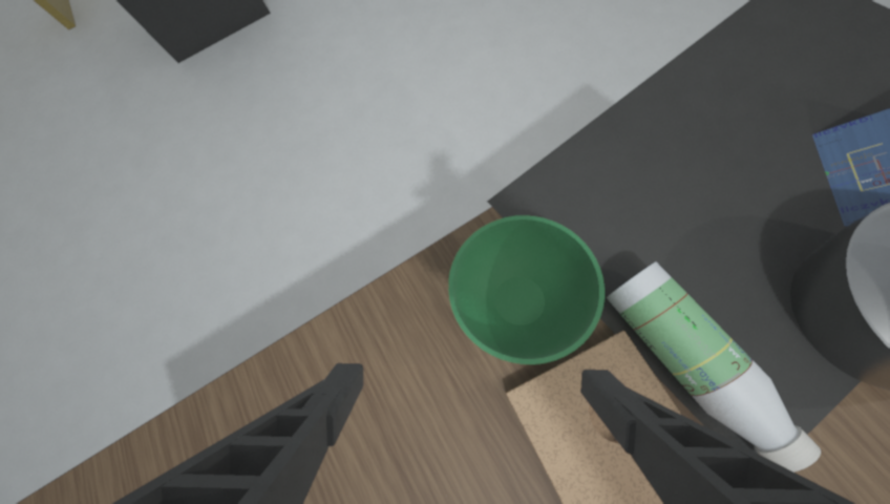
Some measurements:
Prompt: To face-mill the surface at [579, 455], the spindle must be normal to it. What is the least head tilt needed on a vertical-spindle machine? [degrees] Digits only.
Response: 0

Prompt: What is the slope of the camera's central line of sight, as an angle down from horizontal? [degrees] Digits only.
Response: 68

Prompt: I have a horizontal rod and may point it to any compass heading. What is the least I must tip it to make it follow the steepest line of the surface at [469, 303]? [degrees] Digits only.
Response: 54

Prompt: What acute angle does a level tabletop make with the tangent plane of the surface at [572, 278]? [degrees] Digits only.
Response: 56

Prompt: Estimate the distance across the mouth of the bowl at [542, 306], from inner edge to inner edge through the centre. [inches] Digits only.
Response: 4.1

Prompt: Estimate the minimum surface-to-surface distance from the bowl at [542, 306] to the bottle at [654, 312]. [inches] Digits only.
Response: 0.6

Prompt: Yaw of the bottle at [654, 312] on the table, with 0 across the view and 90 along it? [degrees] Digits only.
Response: 57

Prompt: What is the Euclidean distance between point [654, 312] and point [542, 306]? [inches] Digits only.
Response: 3.3

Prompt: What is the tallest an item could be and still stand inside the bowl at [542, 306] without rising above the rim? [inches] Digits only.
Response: 2.1

